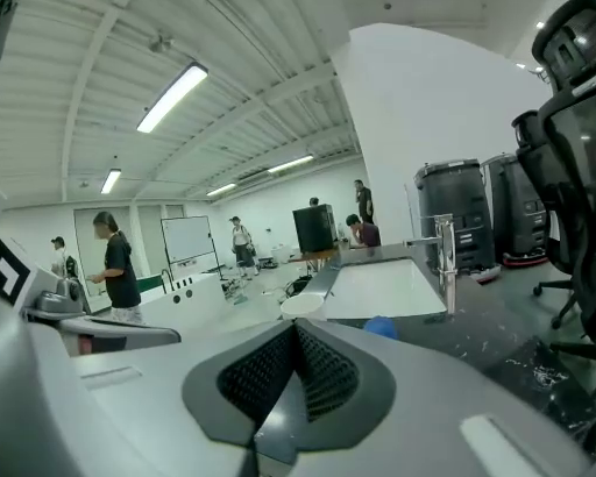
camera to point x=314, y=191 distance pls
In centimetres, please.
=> I'd estimate 449.0 cm.
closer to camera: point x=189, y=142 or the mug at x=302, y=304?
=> The mug at x=302, y=304 is nearer the lens.
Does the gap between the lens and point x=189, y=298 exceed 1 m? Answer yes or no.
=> Yes.
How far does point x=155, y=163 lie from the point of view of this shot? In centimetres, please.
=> Somewhere near 282.9 cm.
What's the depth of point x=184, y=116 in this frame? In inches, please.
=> Approximately 77.7 in.
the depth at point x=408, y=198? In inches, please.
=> Estimated at 51.7 in.
